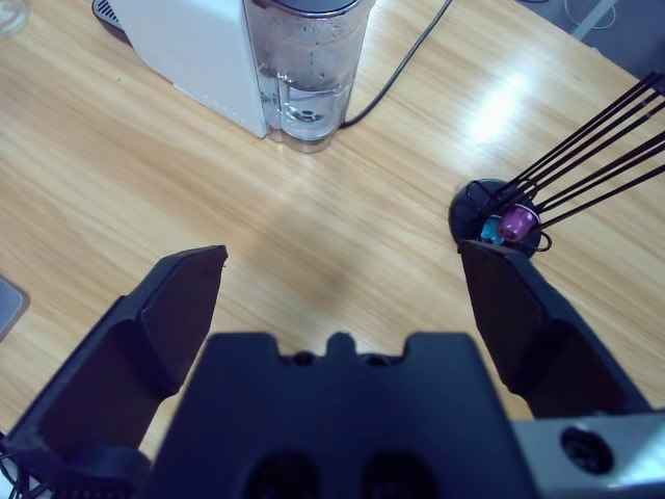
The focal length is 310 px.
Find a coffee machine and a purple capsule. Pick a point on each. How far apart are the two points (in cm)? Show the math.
Coffee machine: at (268, 62), depth ~ 24.8 cm
Purple capsule: at (521, 218), depth ~ 28.2 cm
Offset across the image ~ 25.4 cm
Depth offset = 28.2 - 24.8 = 3.4 cm
Distance = sqrt(offset across the image**2 + depth offset**2) = sqrt(25.4**2 + 3.4**2) = 25.6 cm
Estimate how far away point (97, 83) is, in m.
0.35
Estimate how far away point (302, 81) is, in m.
0.26
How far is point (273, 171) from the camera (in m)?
0.35
